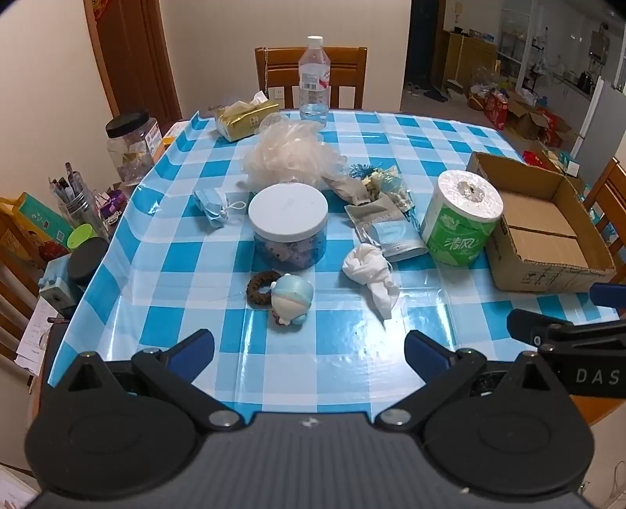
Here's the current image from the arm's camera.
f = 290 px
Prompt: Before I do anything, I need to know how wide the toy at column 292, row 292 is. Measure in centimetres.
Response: Around 4.5 centimetres.

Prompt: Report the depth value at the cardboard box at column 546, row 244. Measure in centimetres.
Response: Around 39.1 centimetres.

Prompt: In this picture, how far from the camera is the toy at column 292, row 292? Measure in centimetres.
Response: Around 31.6 centimetres.

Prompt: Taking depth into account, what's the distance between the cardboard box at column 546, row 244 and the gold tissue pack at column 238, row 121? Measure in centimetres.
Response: Around 67.2 centimetres.

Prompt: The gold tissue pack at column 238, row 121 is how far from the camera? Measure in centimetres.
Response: Around 58.1 centimetres.

